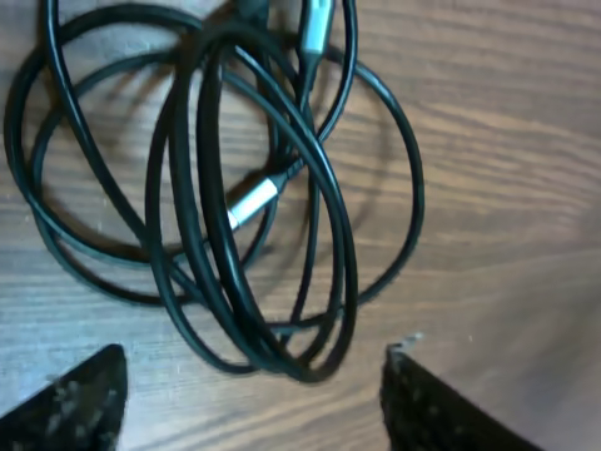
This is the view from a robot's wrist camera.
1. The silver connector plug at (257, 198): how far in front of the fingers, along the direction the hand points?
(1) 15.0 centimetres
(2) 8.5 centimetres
2
